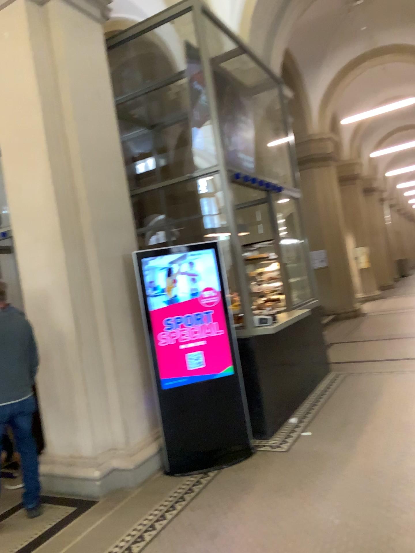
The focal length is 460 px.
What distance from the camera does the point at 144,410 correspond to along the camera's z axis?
150 inches

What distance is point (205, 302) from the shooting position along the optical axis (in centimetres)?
390

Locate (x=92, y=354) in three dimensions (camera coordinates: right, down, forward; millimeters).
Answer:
(-925, 637, 3668)

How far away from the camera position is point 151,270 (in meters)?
3.80

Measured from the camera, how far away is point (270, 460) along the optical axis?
141 inches

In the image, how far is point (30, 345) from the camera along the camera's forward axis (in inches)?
136

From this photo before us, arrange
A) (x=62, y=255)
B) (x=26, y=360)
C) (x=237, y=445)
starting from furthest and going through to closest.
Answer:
(x=237, y=445) > (x=62, y=255) > (x=26, y=360)

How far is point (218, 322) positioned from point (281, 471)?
126cm

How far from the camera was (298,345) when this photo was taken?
4836mm

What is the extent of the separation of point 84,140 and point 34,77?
0.59 metres

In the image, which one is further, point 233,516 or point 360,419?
point 360,419

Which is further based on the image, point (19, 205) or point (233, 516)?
point (19, 205)

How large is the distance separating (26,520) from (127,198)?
2.61 metres

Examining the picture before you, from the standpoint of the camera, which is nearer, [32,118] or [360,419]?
[32,118]

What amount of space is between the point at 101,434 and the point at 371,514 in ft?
6.74

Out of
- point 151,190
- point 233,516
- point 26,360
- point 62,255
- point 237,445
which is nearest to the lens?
point 233,516

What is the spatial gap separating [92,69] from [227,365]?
279 cm

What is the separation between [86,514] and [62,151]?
2.73m

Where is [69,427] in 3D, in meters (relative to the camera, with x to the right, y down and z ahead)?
(-1.11, 1.22, 3.66)

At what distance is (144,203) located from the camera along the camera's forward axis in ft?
16.0

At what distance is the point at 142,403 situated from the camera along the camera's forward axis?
12.5 feet

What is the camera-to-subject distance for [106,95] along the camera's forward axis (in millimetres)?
4031

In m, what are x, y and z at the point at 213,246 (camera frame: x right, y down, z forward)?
(0.05, -0.25, 4.00)
